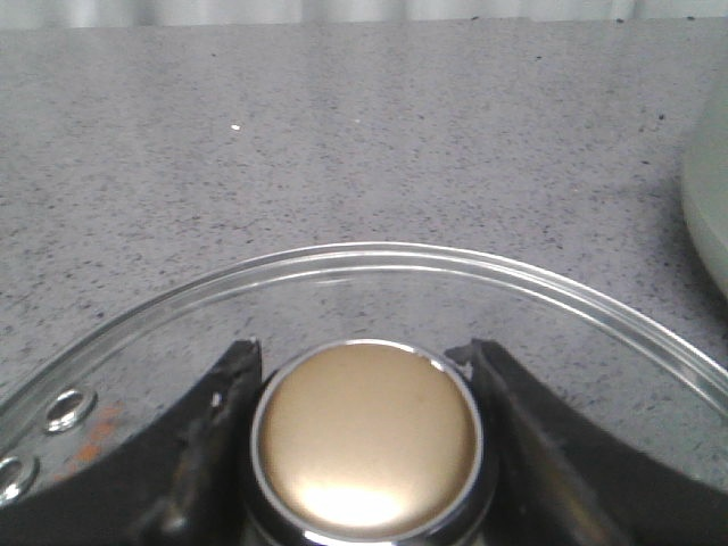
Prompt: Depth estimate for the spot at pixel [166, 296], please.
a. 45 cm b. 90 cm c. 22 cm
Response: c.

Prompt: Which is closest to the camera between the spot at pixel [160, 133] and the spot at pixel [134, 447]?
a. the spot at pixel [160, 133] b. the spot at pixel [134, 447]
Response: b.

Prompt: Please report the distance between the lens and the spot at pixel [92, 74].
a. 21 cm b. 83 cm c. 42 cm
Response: c.

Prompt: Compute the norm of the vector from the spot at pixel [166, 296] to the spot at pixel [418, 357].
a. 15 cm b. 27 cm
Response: a.

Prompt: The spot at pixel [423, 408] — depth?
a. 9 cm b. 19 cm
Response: a.

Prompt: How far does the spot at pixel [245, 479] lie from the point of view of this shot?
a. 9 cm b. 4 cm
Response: a.

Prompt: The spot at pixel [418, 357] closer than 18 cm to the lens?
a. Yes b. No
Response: a.

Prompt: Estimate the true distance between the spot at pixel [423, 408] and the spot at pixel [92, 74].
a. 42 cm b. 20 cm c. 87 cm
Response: a.

